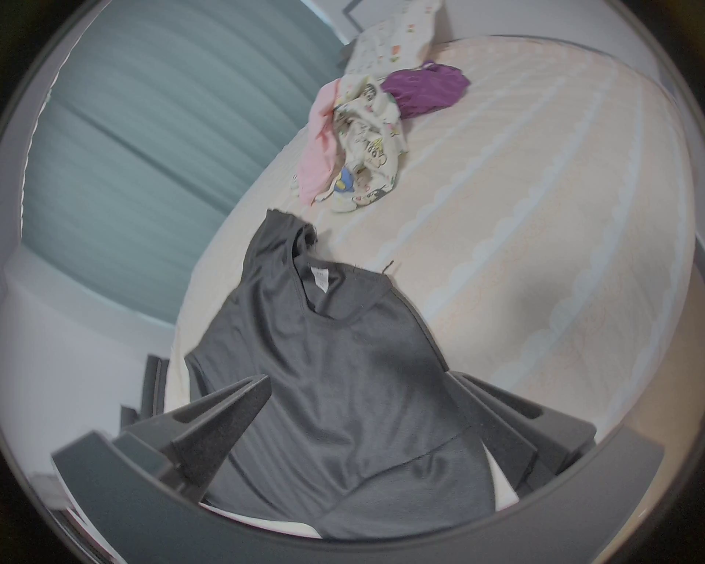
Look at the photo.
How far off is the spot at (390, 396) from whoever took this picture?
Approx. 5.2 inches.
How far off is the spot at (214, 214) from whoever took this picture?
Approx. 52.3 inches.
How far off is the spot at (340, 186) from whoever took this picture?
Approx. 9.6 inches.
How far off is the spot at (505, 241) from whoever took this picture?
Approx. 5.0 inches.
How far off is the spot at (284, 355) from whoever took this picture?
Approx. 8.6 inches.
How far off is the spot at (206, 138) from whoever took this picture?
Approx. 36.8 inches.
